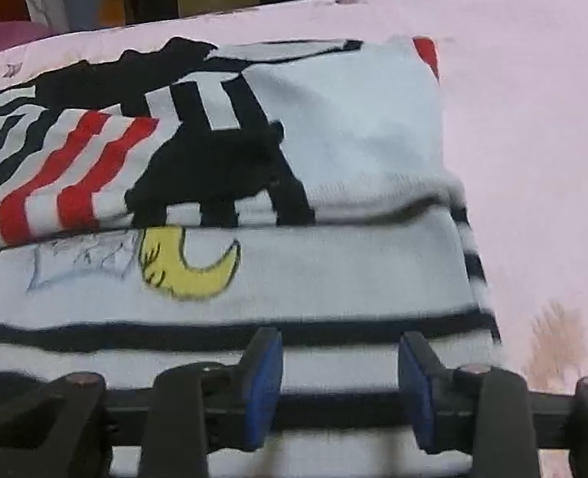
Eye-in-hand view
distance from camera to the shirt near [127, 300]: 27 cm
measured depth of pixel [262, 57]: 45 cm
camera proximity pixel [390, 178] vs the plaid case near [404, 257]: Not found
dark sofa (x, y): Not in this picture
